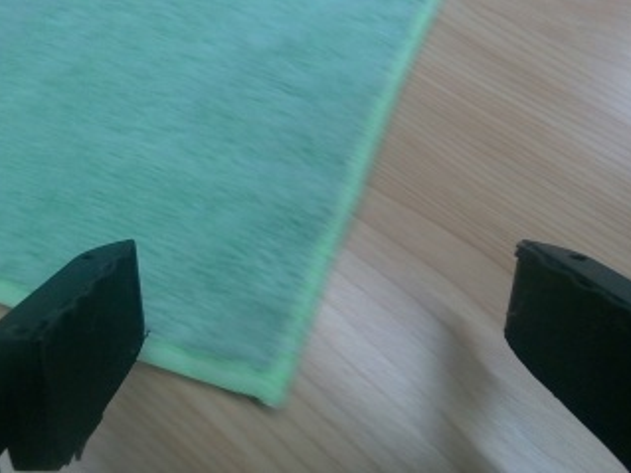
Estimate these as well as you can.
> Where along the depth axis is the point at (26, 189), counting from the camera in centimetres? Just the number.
13.7
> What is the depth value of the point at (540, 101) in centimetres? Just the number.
15.8
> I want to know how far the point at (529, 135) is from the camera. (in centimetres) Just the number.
15.1
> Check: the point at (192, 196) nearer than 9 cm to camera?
Nope.
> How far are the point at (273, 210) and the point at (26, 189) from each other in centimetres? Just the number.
8.4
